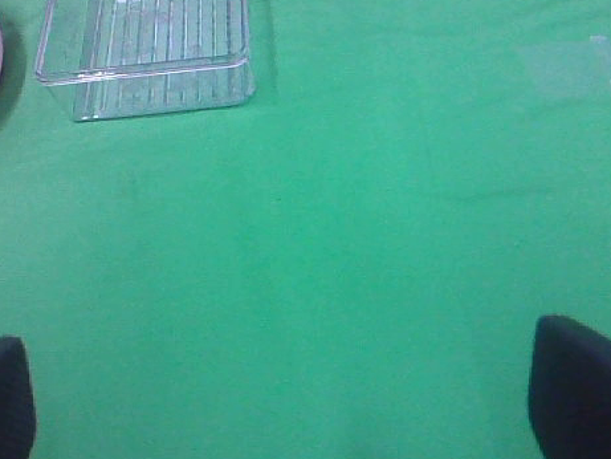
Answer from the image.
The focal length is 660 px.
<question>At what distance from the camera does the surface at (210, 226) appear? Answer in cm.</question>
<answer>38.4</answer>
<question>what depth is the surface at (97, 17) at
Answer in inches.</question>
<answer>18.9</answer>
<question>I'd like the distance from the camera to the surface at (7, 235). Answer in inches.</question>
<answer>15.2</answer>
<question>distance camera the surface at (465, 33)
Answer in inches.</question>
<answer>17.7</answer>
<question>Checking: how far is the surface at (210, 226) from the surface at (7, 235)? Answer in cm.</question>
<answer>12.1</answer>
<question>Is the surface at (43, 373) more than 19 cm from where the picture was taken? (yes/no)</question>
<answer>yes</answer>
